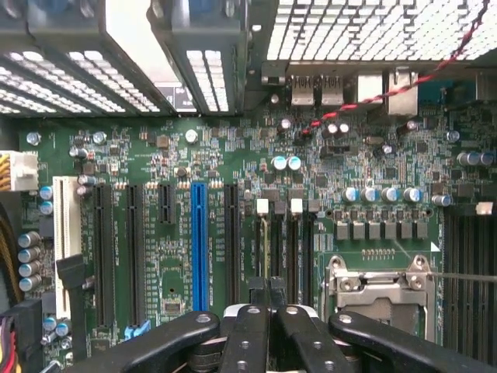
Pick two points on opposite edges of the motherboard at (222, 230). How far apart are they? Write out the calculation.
True span ≈ 26.8 cm
Edge pixels: (29, 242), (443, 218)
Span in pixels = sqrt((443 - 29)^2 + (242 - 218)^2) = 415 px
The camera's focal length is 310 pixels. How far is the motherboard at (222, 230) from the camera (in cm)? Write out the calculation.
Depth = focal length * true span / span in pixels = 310 * 26.8 / 415 = 20.0 cm
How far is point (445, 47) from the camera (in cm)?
14.8
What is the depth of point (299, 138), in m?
0.19
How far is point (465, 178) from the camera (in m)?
0.20
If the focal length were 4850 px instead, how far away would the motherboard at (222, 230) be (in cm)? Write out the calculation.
Depth = focal length * true span / span in pixels = 4850 * 26.8 / 415 = 313.2 cm
